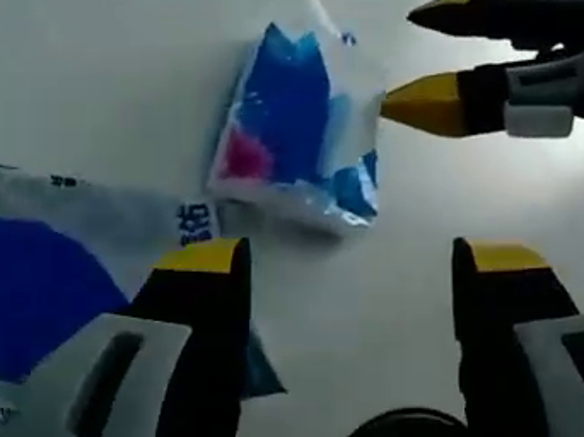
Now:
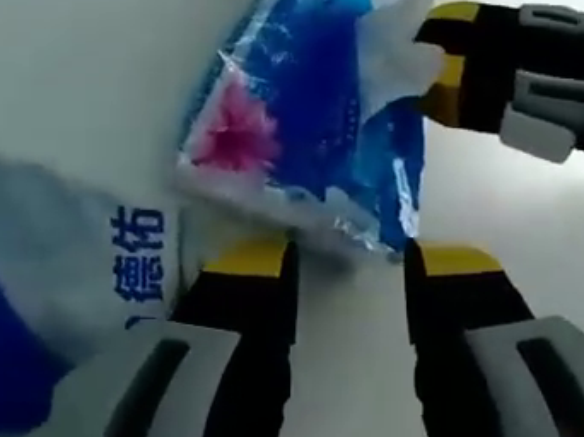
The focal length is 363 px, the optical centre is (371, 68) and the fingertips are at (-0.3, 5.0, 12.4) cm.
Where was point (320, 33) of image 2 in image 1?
[292, 82]
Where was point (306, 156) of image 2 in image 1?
[295, 157]
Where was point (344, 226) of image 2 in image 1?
[328, 206]
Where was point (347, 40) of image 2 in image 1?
[315, 79]
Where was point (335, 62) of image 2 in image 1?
[308, 95]
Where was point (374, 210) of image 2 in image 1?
[345, 192]
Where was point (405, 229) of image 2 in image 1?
[368, 201]
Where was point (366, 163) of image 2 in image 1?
[343, 159]
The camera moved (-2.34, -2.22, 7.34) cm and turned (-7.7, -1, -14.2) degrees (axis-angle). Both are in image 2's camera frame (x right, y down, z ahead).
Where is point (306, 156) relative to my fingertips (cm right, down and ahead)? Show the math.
In image 1: (295, 157)
Lens distortion: small
Without the rotation = (295, 157) rotated by (7.7, 1, 14.2) degrees = (290, 87)
Parallax in y = 87 − 156 = -69 px
Pixels from centre = 87 − 68 = 19 px
Depth = (focal length × move down − pixels from centre × move ahead) ÷ parallax = (363 × (-2.22) − 19 × 7.34) ÷ (-69) = (-805.86 − 139.46) ÷ (-69) = -945.32 ÷ (-69) = 13.7 cm
Right of the camera = (x − centre x) × depth ÷ focal length = (306 − 371) × 13.7 ÷ 363 = -2.5 cm
Down from the camera = (y − centre y) × depth ÷ focal length = (156 − 68) × 13.7 ÷ 363 = 3.3 cm
Offset = (right, down, depth) − fingertips = (-2.5, 3.3, 13.7) − (-0.3, 5.0, 12.4) = (-2.2, -1.7, 1.3) cm
Between the fingers? maybe
